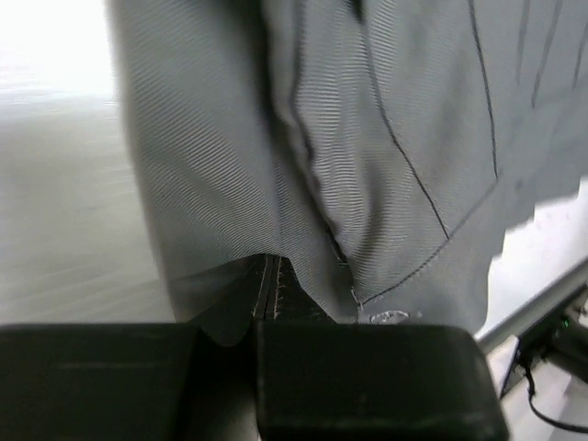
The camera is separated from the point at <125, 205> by 113 millimeters.
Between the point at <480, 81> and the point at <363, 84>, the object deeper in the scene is the point at <480, 81>.
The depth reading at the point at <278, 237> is 144 millimeters.
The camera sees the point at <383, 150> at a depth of 152 millimeters.
